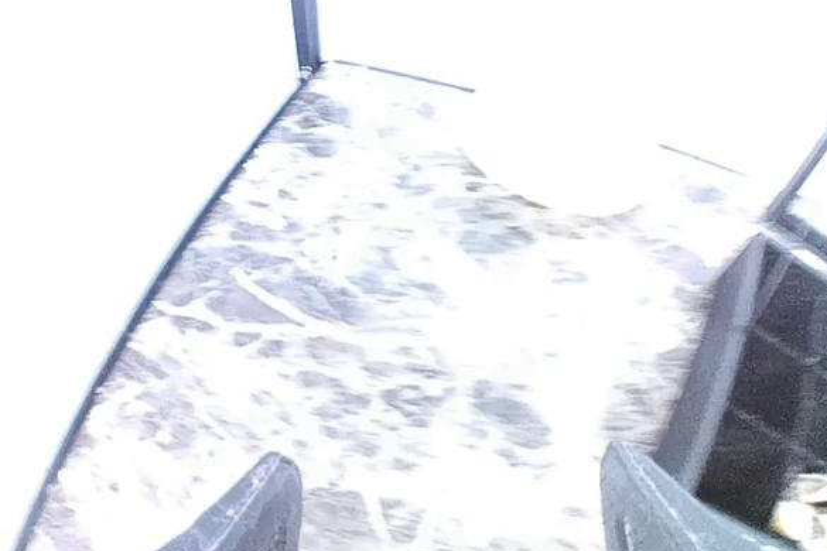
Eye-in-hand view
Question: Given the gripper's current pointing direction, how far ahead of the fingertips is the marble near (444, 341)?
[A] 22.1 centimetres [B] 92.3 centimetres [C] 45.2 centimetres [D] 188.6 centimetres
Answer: [A] 22.1 centimetres

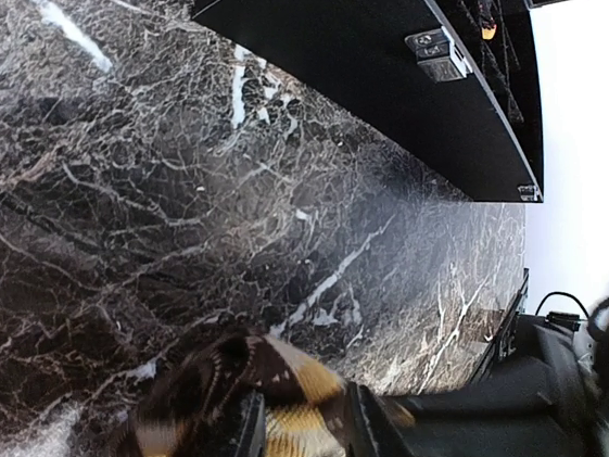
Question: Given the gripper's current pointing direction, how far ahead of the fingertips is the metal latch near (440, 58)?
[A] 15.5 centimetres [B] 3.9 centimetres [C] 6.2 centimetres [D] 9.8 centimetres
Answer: [C] 6.2 centimetres

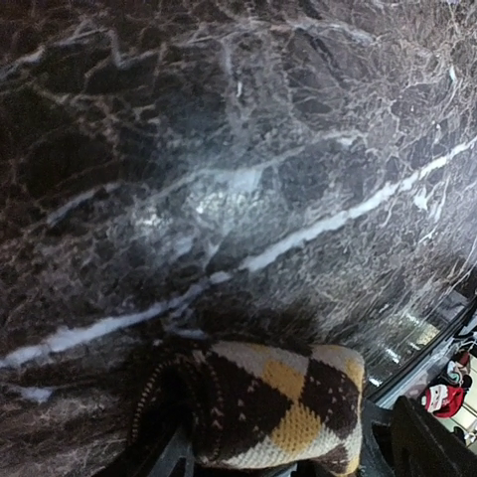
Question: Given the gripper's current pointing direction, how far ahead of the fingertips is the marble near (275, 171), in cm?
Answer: 1.5 centimetres

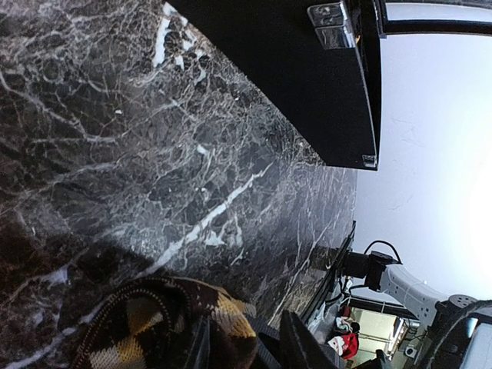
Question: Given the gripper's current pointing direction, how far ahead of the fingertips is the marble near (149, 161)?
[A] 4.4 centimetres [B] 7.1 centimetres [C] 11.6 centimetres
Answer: [A] 4.4 centimetres

